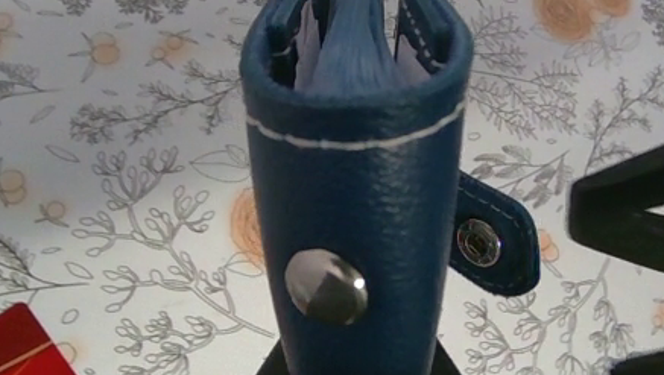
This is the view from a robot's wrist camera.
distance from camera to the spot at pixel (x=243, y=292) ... 27.9 cm
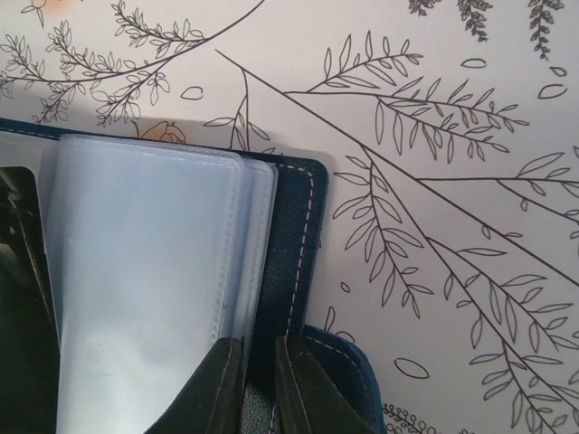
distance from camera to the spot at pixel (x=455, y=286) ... 9.2 cm
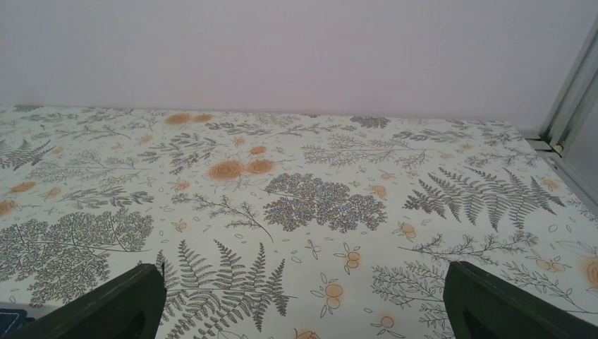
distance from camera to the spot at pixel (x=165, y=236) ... 27.8 cm
